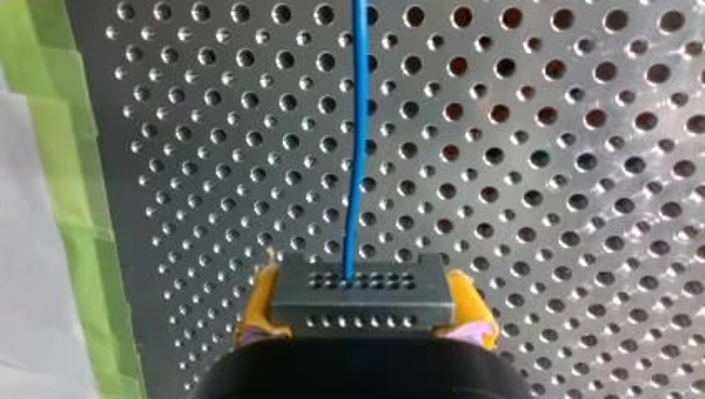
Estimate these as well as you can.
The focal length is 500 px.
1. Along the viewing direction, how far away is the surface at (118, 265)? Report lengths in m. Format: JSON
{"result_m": 0.323}
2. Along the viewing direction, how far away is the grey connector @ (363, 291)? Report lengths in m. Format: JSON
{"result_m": 0.112}
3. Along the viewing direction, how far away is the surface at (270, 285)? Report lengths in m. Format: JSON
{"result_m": 0.123}
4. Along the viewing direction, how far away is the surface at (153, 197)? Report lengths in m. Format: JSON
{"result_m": 0.291}
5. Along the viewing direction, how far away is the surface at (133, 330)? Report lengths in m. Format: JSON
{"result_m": 0.348}
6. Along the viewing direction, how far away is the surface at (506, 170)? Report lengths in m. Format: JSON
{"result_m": 0.238}
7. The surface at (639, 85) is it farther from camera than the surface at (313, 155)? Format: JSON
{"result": false}
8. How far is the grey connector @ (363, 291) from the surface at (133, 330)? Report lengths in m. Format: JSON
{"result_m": 0.289}
